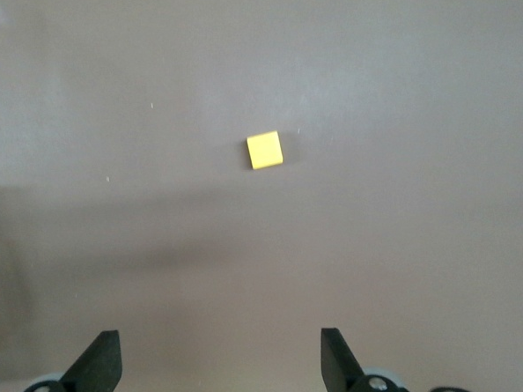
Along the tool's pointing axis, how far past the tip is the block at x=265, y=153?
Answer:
Roughly 0.416 m
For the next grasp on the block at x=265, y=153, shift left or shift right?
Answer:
Right
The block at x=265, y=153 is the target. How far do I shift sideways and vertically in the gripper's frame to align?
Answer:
Right 0.051 m; up 0.106 m
